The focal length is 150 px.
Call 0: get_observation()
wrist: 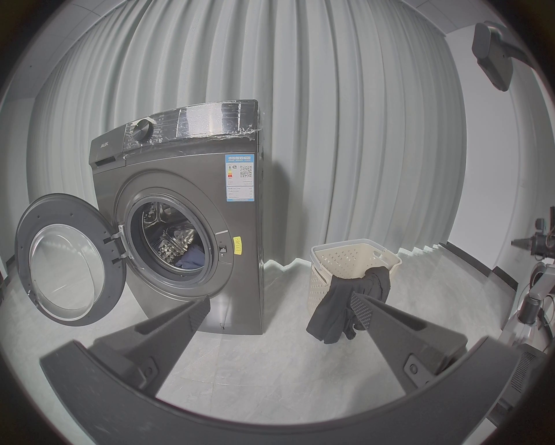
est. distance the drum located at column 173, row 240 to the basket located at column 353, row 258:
38.3 in
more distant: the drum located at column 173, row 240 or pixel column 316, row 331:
the drum located at column 173, row 240
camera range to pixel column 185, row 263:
20.8 in
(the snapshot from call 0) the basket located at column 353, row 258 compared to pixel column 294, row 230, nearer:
the basket located at column 353, row 258
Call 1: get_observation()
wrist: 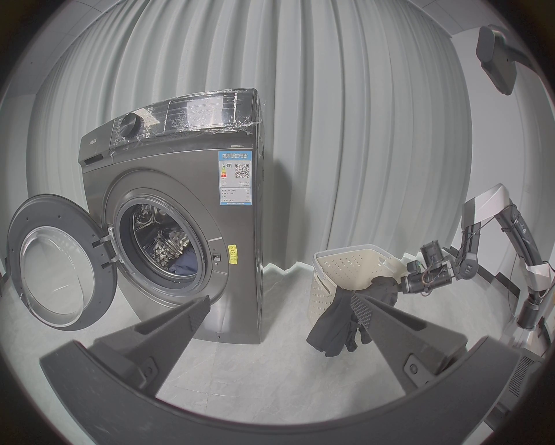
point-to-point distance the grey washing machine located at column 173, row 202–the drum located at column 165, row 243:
19.5 in
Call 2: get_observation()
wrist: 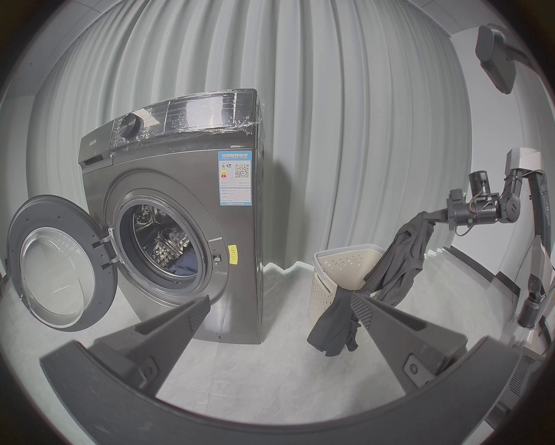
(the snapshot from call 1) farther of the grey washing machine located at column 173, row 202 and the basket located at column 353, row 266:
the basket
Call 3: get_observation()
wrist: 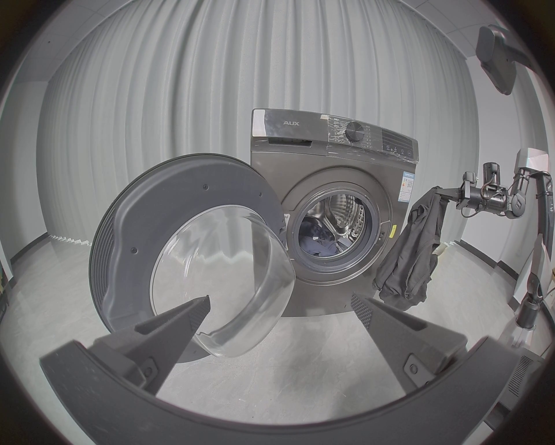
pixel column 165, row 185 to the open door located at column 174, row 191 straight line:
0.6 in
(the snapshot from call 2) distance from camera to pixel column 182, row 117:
9.0 in
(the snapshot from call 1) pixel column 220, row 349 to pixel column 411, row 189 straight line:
61.5 in
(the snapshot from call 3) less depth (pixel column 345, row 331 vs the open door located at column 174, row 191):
the open door located at column 174, row 191
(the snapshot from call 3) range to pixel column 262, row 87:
27.8 in
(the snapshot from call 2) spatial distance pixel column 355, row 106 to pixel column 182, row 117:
36.3 in
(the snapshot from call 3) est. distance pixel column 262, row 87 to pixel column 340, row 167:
29.6 in
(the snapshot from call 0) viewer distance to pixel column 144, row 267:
16.5 in
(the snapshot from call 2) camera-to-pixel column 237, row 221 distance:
12.5 in
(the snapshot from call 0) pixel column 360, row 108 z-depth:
28.0 in
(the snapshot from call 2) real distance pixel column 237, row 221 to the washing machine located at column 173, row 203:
6.4 in
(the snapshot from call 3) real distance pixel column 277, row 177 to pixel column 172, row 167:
11.7 in
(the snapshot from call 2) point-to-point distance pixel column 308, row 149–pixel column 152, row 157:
31.0 in
